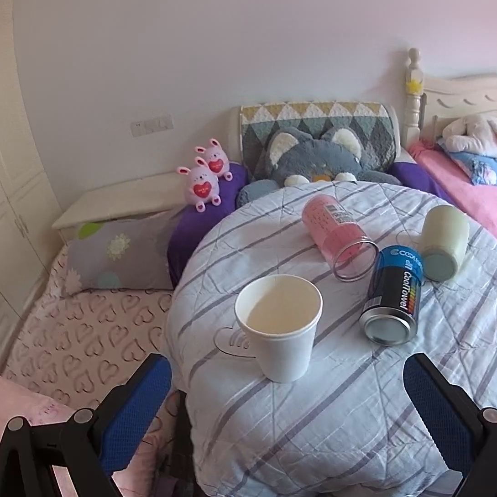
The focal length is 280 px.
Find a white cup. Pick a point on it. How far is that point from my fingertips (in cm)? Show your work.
Where the fingertips would meet: pixel (285, 348), depth ≈ 13.1 cm
White cup: pixel (277, 311), depth ≈ 26.0 cm
Ahead = object depth − fingertip depth = 26.0 − 13.1 = 12.9 cm
Right of the fingertips ≈ -0.7 cm
Down from the fingertips ≈ -0.1 cm
Straight-line distance = √(ahead² + right² + down²) = √(12.9² + (-0.7)² + (-0.1)²) = 12.9 cm
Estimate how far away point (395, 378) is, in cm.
26.9
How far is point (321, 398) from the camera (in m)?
0.260
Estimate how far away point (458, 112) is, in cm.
106.4
